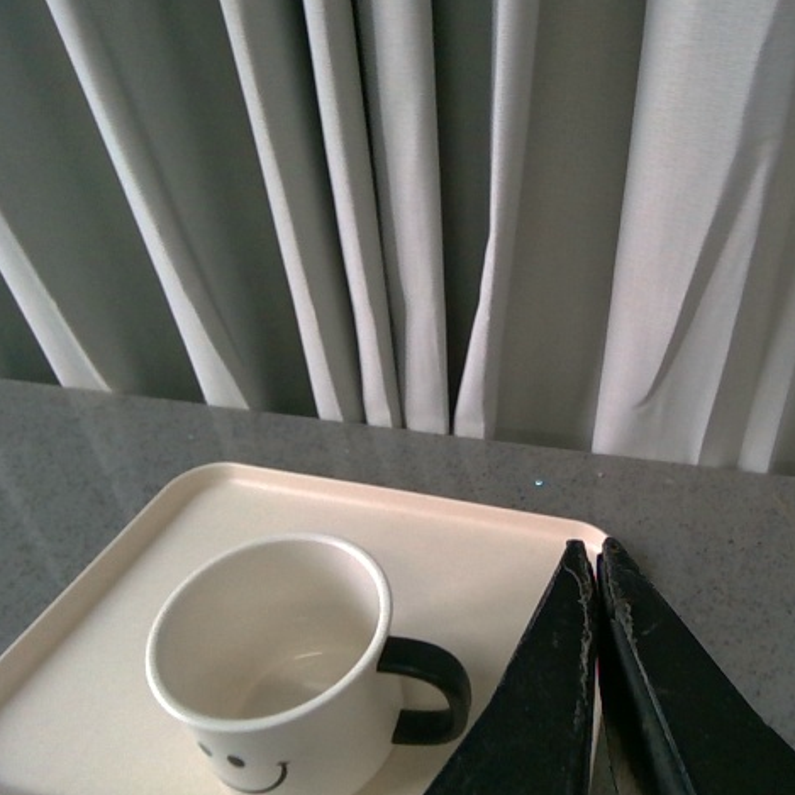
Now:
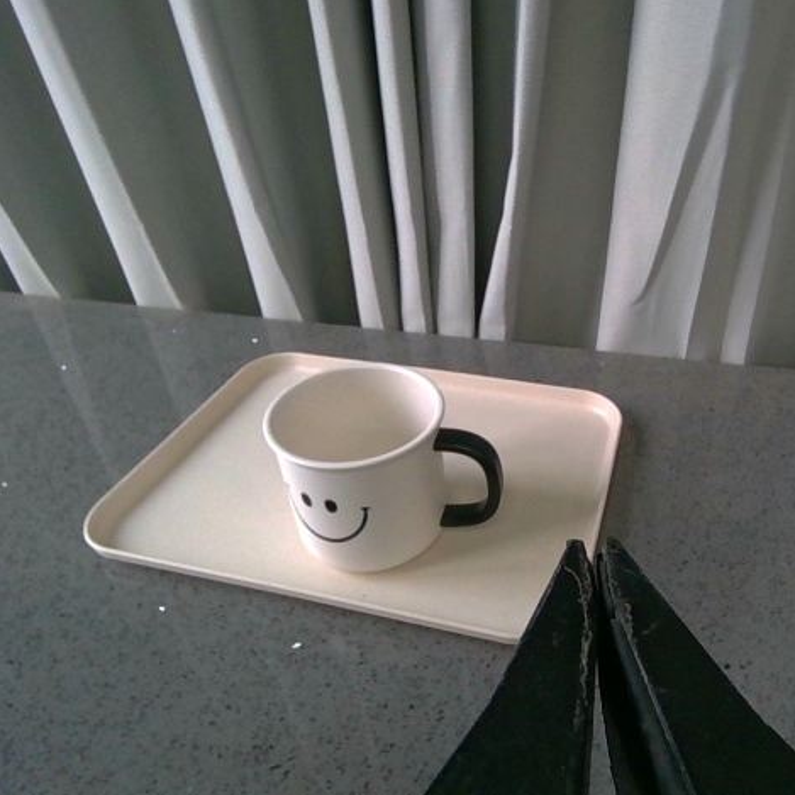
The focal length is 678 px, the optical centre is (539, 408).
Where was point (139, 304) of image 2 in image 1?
[61, 384]
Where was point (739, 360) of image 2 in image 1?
[762, 467]
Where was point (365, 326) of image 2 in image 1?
[322, 417]
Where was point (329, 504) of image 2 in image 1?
[234, 760]
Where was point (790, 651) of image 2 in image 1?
out of view
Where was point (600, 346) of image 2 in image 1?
[597, 448]
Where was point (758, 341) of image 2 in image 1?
[784, 446]
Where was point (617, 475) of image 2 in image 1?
hidden
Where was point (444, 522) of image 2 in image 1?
[397, 739]
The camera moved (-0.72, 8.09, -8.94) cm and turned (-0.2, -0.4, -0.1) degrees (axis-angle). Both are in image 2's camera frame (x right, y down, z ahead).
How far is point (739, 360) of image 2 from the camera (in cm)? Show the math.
In image 1: (762, 467)
Lens distortion: small
Corrected for the turn = (762, 467) rotated by (0.2, 0.4, 0.1) degrees = (767, 465)
Parallax in y = 465 - 360 = 105 px
Pixels from centre = 465 - 408 = 57 px
Depth = (focal length · move down - pixels from centre · move ahead) / parallax = (678 · 8.09 - 57 · (-8.94)) / 105 = (5485.02 - (-509.58)) / 105 = 5994.6 / 105 = 57.1 cm
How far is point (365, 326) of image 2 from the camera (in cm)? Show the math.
In image 1: (322, 417)
Lens distortion: small
Corrected for the turn = (322, 417) rotated by (0.2, 0.4, 0.1) degrees = (327, 414)
Parallax in y = 414 - 326 = 88 px
Pixels from centre = 414 - 408 = 6 px
Depth = (focal length · move down - pixels from centre · move ahead) / parallax = (678 · 8.09 - 6 · (-8.94)) / 88 = (5485.02 - (-53.64)) / 88 = 5538.66 / 88 = 62.9 cm
